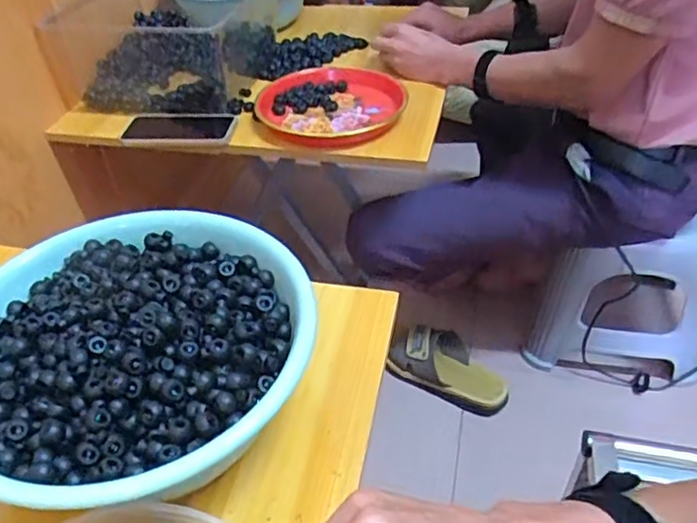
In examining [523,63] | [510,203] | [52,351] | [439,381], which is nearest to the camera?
[52,351]

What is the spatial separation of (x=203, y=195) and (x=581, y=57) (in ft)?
2.082

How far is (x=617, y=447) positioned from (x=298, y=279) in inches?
17.23

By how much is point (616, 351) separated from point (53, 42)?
3.469 ft

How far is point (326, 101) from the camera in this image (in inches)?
36.74

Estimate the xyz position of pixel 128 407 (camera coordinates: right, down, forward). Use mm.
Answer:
(-160, 106, 434)

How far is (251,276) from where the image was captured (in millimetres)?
545

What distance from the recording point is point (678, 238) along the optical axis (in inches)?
39.09

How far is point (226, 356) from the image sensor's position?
0.456m

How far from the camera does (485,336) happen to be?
1423mm

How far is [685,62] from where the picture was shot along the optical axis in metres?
0.789

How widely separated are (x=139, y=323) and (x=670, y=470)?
0.580 metres

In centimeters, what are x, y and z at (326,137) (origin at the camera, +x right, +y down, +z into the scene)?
(-3.1, -16.8, 83.9)

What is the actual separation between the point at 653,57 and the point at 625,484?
0.608 m

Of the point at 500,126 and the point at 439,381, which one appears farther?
the point at 500,126

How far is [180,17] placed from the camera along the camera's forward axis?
1075mm

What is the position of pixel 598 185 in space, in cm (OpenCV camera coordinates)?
(35.6, -10.9, 92.3)

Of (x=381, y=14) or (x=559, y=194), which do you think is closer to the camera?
(x=559, y=194)

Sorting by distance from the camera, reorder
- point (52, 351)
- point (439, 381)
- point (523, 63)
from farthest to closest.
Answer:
point (439, 381) → point (523, 63) → point (52, 351)

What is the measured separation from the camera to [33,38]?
2.808 feet

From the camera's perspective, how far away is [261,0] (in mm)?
1069

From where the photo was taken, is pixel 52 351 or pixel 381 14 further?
pixel 381 14

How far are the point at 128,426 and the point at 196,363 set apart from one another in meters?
0.066
